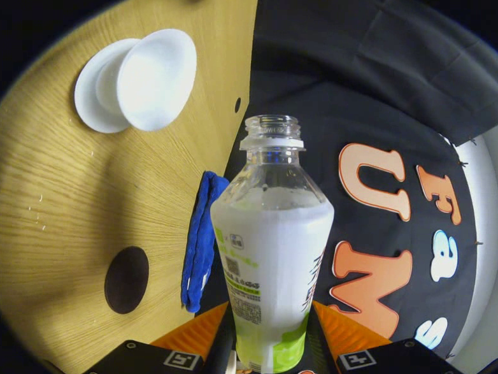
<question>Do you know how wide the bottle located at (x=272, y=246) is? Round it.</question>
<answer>Just about 5 cm.</answer>
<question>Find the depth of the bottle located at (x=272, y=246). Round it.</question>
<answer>The depth is 8 cm.</answer>
